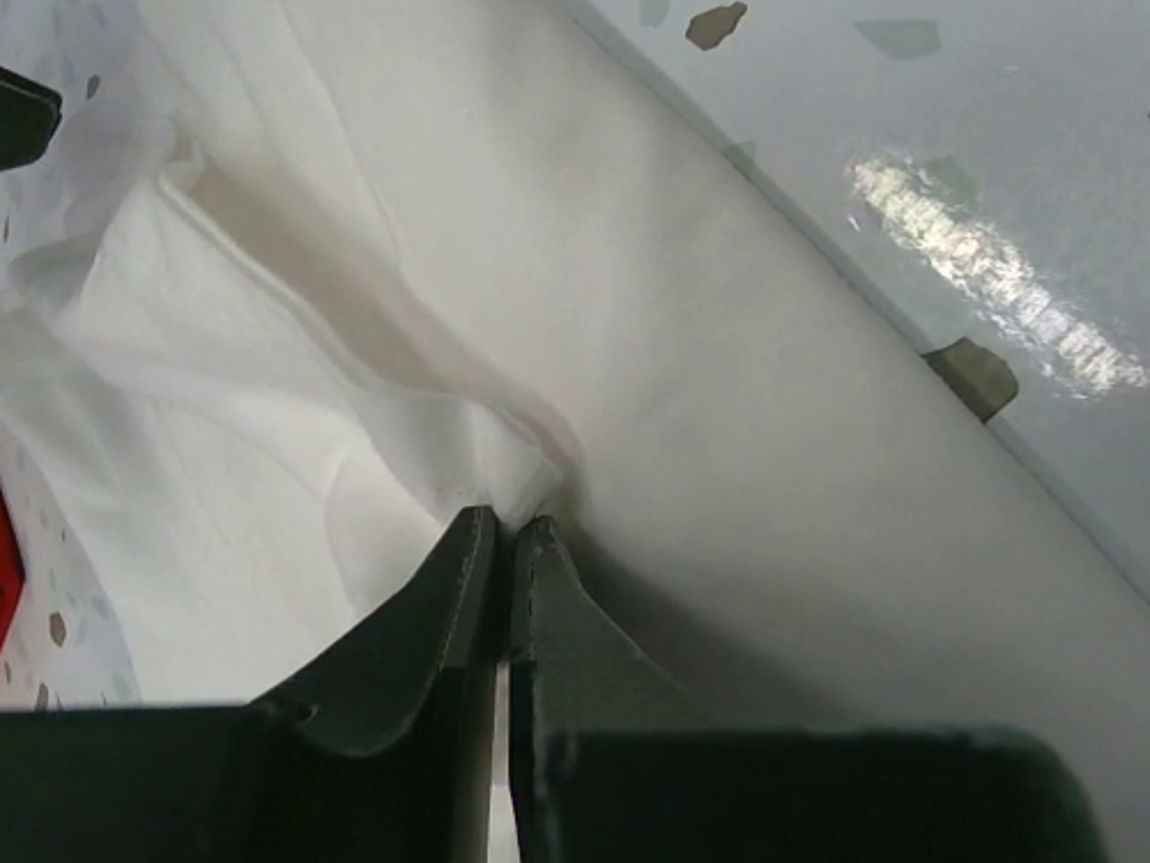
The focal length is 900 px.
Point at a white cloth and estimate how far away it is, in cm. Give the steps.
Position in the image: (511, 235)
Opposite edges: (559, 508), (806, 244)
Size in pixels = √((806 - 559)² + (508 - 244)²) = 362 px
Physical size ≈ 5.6 cm
Depth = focal length · physical size / size in pixels = 900 · 5.6 / 362 = 13.9 cm
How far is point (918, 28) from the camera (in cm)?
11.3
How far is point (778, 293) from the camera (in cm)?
12.1
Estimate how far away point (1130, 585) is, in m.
0.10
